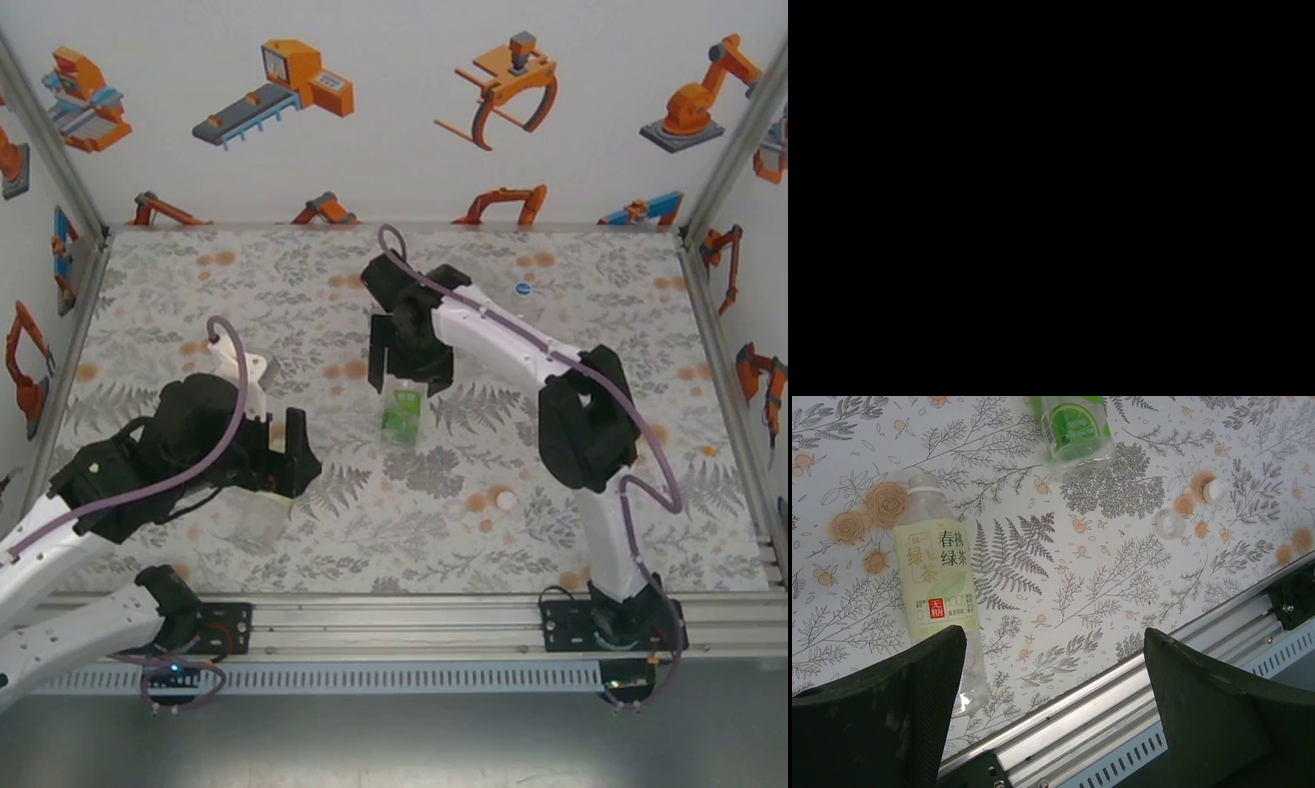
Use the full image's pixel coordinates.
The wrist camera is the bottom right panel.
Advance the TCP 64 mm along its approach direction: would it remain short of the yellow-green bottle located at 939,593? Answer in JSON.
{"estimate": true}
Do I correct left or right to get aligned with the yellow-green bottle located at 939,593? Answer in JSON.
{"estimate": "left"}
